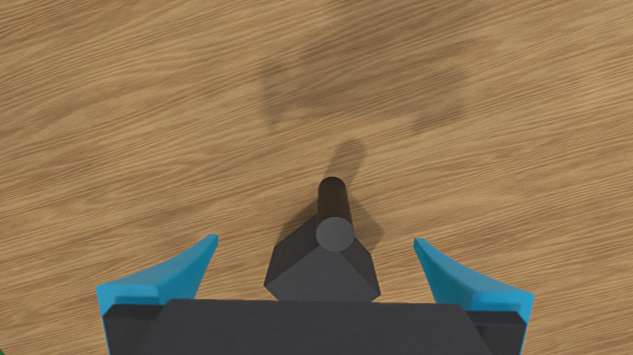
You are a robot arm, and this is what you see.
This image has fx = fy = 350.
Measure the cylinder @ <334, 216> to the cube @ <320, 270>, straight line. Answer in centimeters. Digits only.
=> 4.6
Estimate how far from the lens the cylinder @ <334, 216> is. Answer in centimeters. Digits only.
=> 17.1
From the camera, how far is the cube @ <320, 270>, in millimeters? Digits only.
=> 201
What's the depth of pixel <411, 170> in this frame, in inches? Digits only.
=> 9.2
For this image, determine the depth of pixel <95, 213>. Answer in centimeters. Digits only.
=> 24.7
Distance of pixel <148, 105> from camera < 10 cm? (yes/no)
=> no
